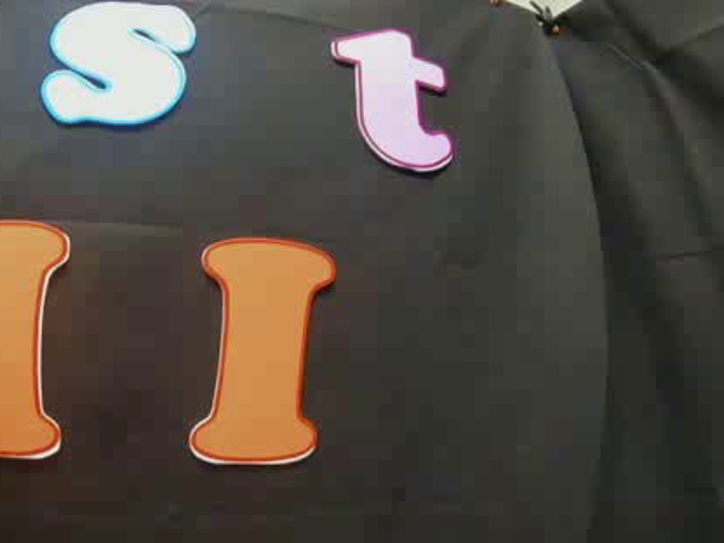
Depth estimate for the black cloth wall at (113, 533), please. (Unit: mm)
about 579 mm
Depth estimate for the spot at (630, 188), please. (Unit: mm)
about 966 mm
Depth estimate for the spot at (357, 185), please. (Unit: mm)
about 824 mm
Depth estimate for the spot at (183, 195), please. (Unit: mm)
about 702 mm
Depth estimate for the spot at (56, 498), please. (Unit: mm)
about 555 mm
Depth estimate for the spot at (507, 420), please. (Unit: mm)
about 864 mm
